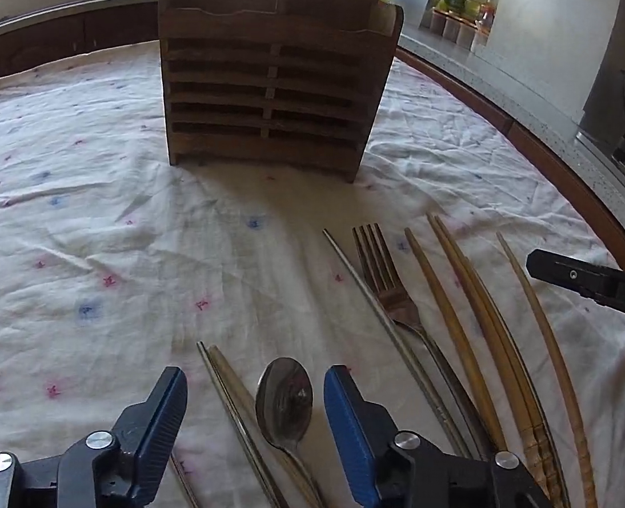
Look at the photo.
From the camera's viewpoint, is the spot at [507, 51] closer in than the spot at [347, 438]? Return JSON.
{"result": false}
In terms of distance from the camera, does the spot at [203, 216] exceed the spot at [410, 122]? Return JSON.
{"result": false}
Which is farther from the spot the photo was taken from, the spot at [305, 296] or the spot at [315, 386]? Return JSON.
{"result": "spot at [305, 296]"}
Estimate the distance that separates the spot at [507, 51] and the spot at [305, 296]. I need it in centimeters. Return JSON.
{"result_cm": 96.5}
